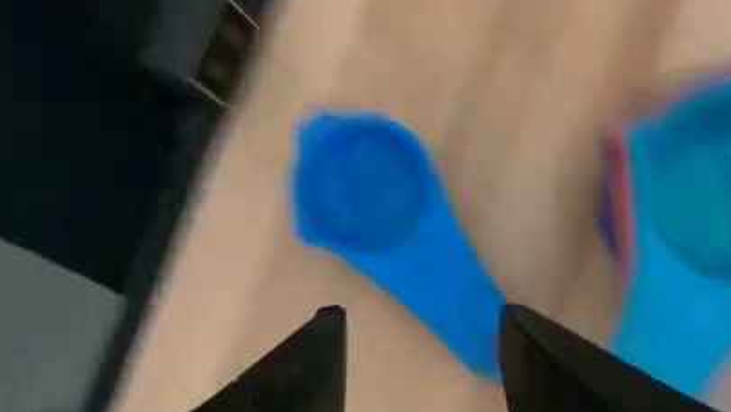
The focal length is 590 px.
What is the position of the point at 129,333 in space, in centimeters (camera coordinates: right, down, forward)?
(-12.1, 6.5, 29.8)

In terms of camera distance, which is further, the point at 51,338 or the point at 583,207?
the point at 51,338

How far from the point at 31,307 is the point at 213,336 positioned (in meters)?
1.109

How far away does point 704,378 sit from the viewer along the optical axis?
18.8 cm

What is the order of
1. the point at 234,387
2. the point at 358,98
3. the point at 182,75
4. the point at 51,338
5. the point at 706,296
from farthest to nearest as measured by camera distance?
1. the point at 51,338
2. the point at 358,98
3. the point at 182,75
4. the point at 706,296
5. the point at 234,387

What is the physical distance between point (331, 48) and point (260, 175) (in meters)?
0.073

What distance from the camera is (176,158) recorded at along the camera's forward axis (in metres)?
0.308

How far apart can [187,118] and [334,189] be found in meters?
0.095

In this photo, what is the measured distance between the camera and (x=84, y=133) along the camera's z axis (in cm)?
31.9

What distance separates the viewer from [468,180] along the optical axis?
0.273 metres

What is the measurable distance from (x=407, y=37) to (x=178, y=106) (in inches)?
4.92

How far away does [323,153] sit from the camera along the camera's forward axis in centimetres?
26.0

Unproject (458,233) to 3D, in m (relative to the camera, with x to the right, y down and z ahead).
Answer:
(0.039, 0.011, 0.245)

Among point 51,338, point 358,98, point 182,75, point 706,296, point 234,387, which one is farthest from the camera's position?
point 51,338

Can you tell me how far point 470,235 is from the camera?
0.883 ft

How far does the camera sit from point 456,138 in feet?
0.911

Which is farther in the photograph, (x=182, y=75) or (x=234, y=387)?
(x=182, y=75)

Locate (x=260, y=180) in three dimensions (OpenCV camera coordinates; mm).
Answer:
(-53, -13, 296)

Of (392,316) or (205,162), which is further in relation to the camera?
(205,162)

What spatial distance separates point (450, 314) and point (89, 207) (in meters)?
0.201

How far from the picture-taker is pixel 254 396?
68 millimetres

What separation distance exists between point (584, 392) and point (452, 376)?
0.648 feet

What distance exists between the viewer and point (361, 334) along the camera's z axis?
272 millimetres
